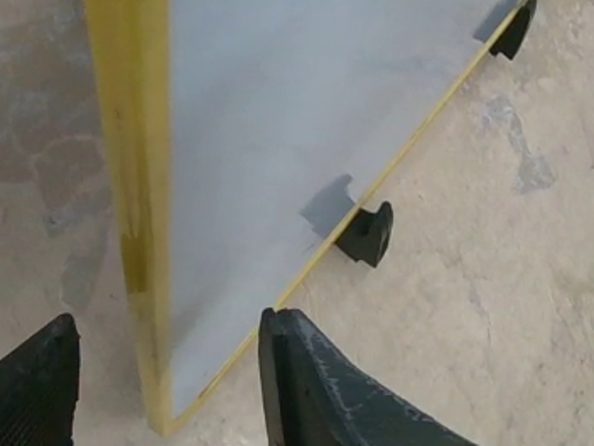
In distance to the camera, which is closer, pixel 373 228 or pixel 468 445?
pixel 468 445

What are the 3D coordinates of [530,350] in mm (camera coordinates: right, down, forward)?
(112, 62, 366)

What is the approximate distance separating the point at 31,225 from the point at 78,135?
3.9cm

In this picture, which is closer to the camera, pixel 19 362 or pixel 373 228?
pixel 19 362

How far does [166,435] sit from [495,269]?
0.185 m

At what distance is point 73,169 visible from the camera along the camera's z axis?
0.864 feet

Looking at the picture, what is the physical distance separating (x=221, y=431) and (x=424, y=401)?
0.323 feet

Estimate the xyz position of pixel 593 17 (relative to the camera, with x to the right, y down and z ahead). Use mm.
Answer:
(175, -122, 448)

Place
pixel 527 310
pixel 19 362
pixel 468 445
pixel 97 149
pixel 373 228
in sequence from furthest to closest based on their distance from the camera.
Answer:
pixel 527 310 > pixel 373 228 > pixel 97 149 > pixel 19 362 > pixel 468 445

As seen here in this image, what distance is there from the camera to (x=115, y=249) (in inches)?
10.46

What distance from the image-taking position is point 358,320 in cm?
31.7

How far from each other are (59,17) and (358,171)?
13.9 centimetres

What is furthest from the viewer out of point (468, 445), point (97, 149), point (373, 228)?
point (373, 228)

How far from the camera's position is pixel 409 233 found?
341mm

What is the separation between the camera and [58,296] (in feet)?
0.827

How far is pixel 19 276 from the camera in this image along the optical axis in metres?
0.246

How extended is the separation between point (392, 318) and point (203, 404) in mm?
97

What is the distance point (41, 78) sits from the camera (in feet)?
0.864

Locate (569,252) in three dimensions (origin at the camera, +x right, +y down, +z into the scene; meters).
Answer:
(0.141, 0.015, 0.395)

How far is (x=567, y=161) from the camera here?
1.343 feet

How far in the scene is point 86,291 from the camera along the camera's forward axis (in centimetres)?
25.8

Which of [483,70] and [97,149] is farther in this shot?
[483,70]

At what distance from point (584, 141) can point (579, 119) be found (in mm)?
13
